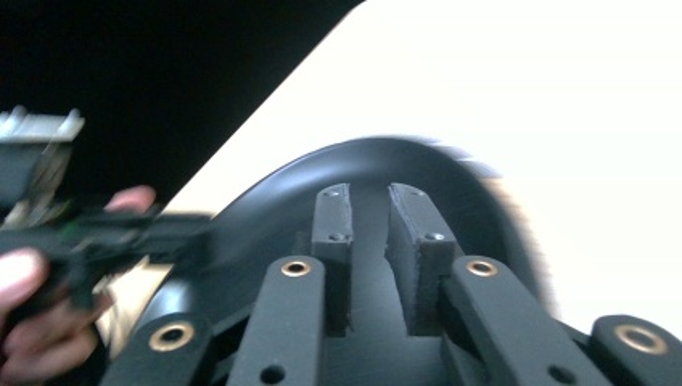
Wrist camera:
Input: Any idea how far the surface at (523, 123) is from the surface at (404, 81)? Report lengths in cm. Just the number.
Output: 14.4
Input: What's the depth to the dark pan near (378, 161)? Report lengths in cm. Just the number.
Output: 22.7
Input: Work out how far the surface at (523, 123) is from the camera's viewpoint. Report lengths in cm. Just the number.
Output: 21.9
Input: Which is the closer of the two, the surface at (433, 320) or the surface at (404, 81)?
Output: surface at (433, 320)
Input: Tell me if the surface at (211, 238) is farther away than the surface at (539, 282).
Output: yes
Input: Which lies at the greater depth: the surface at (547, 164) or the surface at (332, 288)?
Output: surface at (547, 164)
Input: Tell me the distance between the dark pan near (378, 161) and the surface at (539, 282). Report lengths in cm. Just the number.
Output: 12.2
